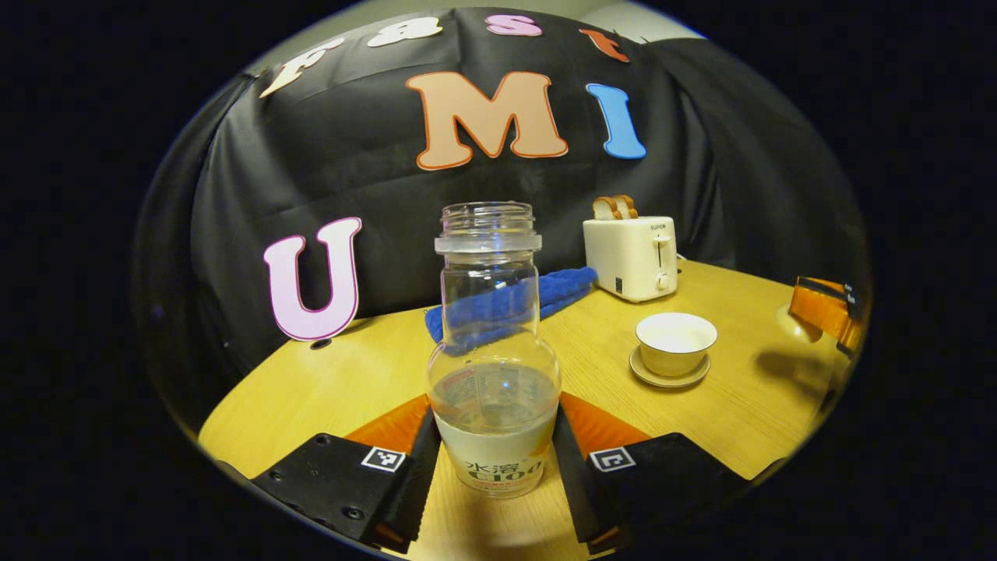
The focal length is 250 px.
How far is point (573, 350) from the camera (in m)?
0.298
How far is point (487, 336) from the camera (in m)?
0.089
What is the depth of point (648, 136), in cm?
52.3
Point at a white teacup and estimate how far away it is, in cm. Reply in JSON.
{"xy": [676, 336], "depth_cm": 20.1}
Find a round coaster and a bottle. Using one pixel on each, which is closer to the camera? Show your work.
Round coaster: at (683, 380), depth ≈ 17.1 cm
Bottle: at (493, 372), depth ≈ 8.9 cm
Comparison: 8.9 < 17.1
Answer: bottle
